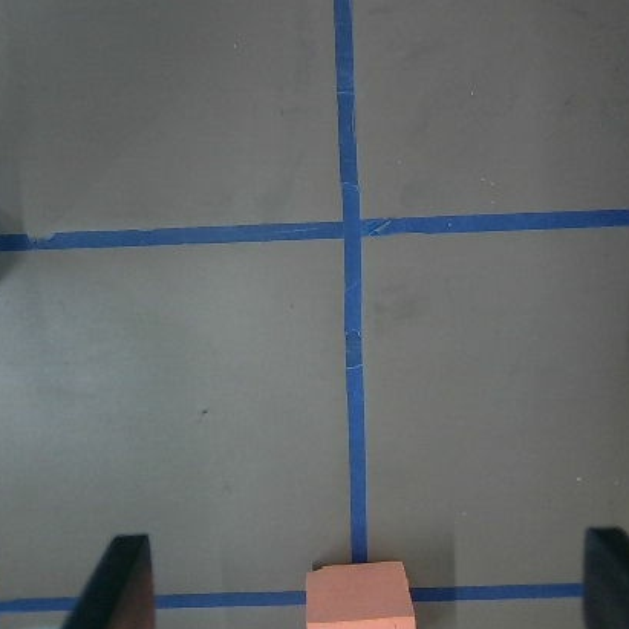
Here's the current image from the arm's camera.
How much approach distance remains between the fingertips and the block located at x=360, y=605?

About 23.5 centimeters, forward only.

